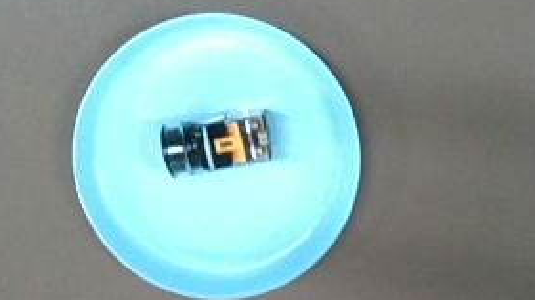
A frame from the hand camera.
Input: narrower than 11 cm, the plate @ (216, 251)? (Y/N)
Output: N
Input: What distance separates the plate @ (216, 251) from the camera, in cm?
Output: I'd say 50.7 cm.
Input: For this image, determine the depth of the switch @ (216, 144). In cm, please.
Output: Its depth is about 45.8 cm.
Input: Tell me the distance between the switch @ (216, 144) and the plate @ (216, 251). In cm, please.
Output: That's roughly 8.3 cm.
